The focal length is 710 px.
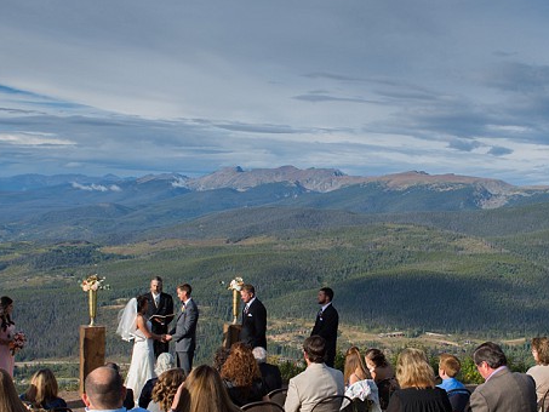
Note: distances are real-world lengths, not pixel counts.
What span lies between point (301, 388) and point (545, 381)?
2248 millimetres

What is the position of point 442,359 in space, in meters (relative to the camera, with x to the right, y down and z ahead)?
(1.56, 1.43, 6.42)

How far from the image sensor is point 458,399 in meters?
5.85

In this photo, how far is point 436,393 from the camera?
15.5 feet

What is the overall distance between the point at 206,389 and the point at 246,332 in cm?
585

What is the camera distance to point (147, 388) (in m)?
7.00

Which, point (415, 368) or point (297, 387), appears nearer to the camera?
point (415, 368)

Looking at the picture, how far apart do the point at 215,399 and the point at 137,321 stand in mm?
5749

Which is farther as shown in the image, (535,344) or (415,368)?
(535,344)

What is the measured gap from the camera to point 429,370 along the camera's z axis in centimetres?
483

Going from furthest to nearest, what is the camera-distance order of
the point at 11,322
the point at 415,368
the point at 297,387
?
the point at 11,322 > the point at 297,387 > the point at 415,368

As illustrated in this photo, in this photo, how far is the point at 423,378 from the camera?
4786 millimetres

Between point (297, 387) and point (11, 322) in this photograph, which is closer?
point (297, 387)

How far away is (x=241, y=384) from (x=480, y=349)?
6.65 ft

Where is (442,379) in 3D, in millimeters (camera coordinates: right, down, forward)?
(1548, 1604, 6361)

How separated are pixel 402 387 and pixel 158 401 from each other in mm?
1667

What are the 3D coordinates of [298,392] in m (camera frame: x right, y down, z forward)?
(0.21, 1.55, 5.85)

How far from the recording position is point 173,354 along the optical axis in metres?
10.1

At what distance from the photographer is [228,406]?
4.23 m

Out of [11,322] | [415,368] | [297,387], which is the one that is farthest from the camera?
[11,322]

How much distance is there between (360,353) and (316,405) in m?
2.06

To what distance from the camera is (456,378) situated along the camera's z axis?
21.1 ft

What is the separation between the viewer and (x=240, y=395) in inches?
236
